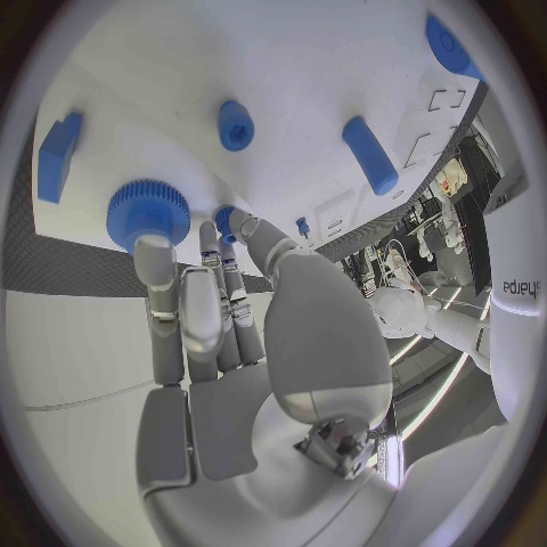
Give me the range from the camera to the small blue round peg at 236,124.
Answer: 43 mm
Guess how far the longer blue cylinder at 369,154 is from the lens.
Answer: 63 mm
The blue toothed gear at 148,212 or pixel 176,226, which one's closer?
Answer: the blue toothed gear at 148,212
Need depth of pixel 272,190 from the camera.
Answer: 111 mm
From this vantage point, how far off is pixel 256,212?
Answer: 134 mm
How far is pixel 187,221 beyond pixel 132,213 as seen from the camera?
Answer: 32 mm
